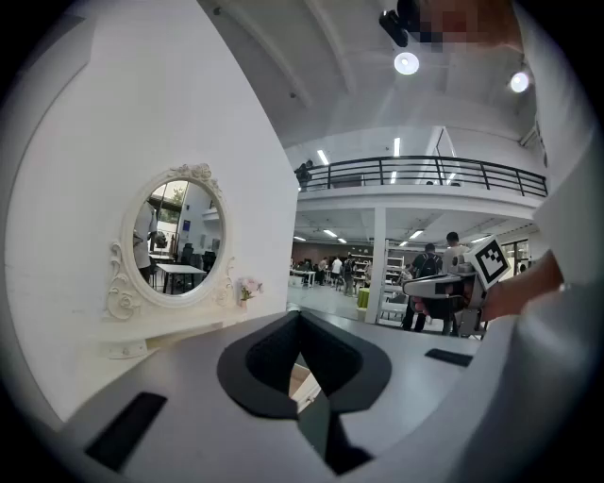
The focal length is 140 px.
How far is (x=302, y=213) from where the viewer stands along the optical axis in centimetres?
381.0

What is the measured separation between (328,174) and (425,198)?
2.263 metres

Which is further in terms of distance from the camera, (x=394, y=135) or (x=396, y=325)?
(x=394, y=135)

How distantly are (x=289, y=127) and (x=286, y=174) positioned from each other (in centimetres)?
382.5

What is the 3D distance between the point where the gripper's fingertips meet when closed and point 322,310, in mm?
3410

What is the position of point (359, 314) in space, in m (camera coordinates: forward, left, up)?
(2.887, -1.358, -1.637)

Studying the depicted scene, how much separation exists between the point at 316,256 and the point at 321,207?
216.8 cm

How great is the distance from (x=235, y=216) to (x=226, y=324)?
2.013 feet

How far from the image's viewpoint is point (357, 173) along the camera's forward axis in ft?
10.174

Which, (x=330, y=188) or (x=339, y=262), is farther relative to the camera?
(x=339, y=262)

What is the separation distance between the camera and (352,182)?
3.134m

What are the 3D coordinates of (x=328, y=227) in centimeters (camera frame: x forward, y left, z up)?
(453.5, -96.2, 48.3)

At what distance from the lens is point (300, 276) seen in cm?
507.4

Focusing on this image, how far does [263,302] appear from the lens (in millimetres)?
1084

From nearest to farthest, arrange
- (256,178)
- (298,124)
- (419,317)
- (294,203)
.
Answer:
(256,178) < (294,203) < (419,317) < (298,124)

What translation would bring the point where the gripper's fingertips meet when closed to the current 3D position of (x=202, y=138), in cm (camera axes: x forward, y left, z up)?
(44.3, 50.9, 59.7)

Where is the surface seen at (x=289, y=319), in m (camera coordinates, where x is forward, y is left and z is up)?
(0.094, 0.007, -0.055)

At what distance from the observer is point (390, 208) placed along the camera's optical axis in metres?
2.588

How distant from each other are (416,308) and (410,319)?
8.351 ft

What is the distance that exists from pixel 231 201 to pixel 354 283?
475.3cm

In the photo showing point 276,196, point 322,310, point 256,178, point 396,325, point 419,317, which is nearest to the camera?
point 256,178

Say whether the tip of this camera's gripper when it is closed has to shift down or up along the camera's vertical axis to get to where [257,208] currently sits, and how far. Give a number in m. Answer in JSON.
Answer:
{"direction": "up", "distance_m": 0.294}

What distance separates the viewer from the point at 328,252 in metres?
4.878

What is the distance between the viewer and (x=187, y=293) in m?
0.585

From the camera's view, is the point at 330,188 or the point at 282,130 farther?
the point at 282,130

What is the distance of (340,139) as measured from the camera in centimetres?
387.6

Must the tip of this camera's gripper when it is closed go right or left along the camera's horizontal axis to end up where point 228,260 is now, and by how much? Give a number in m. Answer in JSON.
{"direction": "left", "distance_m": 0.419}
